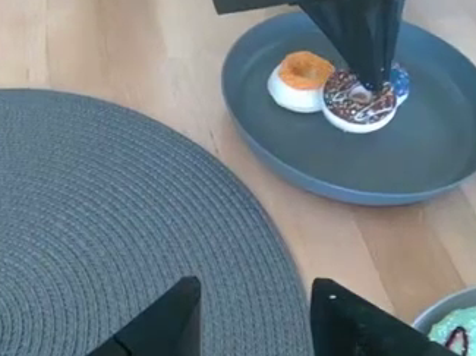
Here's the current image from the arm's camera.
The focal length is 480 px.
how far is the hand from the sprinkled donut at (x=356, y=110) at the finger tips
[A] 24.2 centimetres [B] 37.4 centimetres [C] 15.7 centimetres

A

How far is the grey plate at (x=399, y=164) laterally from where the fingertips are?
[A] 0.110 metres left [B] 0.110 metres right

B

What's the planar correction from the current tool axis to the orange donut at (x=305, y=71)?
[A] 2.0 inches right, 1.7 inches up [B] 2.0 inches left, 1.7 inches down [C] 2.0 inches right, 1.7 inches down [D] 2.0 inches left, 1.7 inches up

A

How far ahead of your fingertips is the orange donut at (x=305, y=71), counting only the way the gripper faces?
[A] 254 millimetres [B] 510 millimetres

A

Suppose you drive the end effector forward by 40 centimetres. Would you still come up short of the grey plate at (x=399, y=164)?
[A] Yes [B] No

B

